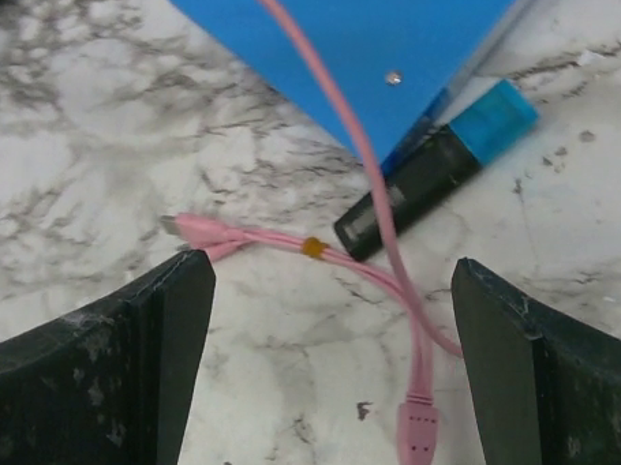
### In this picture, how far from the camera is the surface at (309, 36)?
About 28.8 cm

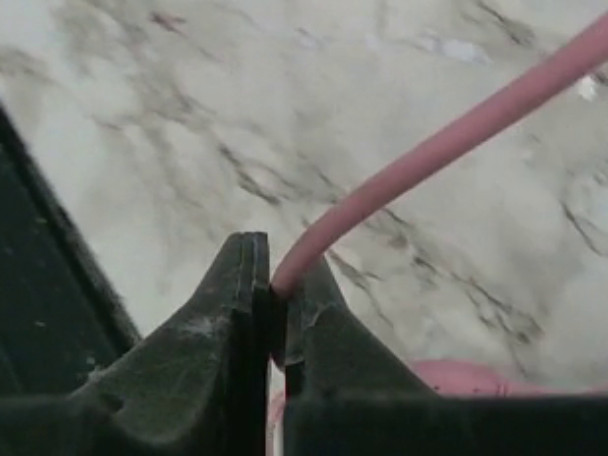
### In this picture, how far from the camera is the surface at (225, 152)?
About 28.0 cm

